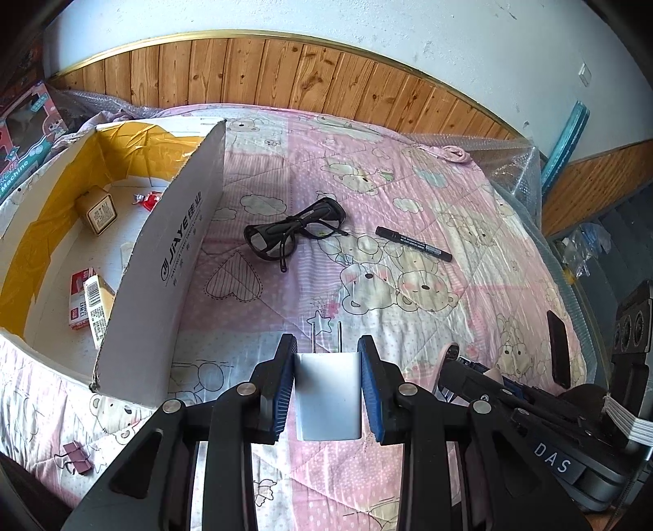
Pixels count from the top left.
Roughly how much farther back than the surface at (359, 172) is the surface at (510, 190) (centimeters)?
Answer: 30.7 cm
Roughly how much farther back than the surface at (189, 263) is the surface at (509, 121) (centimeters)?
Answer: 33.7 cm
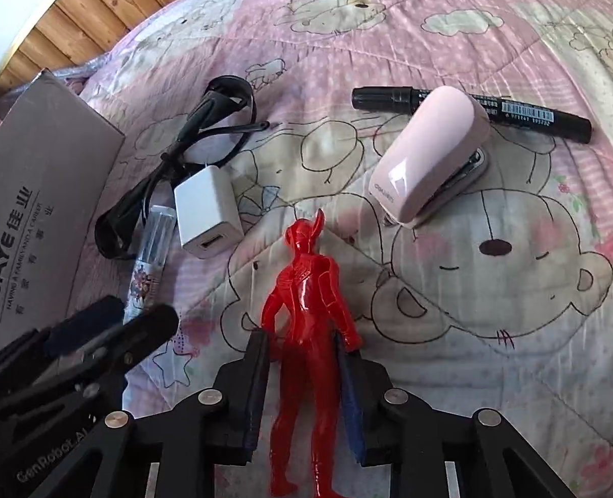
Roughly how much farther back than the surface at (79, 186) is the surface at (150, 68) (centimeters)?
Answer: 10.6 cm
